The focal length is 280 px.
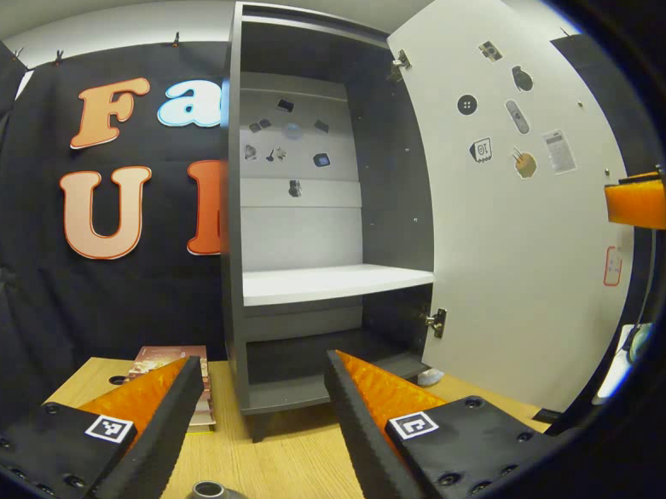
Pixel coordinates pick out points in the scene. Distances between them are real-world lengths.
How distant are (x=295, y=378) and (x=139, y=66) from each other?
1.162 meters

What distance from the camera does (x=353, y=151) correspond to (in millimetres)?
725

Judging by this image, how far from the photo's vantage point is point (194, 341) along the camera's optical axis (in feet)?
2.308

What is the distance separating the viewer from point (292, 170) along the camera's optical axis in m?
0.654

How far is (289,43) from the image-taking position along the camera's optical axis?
1.458 ft

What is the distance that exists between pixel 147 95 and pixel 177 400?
0.964 m

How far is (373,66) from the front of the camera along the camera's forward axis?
0.557m

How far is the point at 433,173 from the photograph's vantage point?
1.525 feet

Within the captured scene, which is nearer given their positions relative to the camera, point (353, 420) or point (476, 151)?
point (353, 420)

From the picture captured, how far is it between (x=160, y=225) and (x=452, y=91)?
31.15 inches

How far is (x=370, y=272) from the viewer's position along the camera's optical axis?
55.2cm

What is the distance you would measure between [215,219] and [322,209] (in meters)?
0.299

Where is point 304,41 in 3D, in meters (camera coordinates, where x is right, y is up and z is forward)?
(-0.019, 0.517, 0.436)

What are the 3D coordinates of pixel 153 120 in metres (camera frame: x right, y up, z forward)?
(-0.524, 0.460, 0.614)

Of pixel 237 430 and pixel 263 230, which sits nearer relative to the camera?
pixel 237 430

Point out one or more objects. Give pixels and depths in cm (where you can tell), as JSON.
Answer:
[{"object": "wooden table", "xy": [294, 469]}, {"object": "grey cabinet", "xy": [235, 206], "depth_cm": 31.7}]

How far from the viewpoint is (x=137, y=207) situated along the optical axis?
612 mm

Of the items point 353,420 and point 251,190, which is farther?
point 251,190
